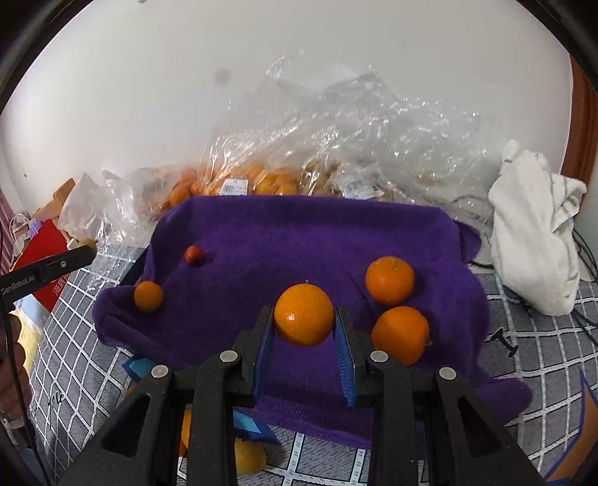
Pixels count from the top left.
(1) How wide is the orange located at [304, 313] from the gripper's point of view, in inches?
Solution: About 1.1 in.
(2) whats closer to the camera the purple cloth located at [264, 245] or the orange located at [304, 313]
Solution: The orange.
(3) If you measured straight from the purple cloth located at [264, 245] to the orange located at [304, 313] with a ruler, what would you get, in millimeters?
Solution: About 158 mm.
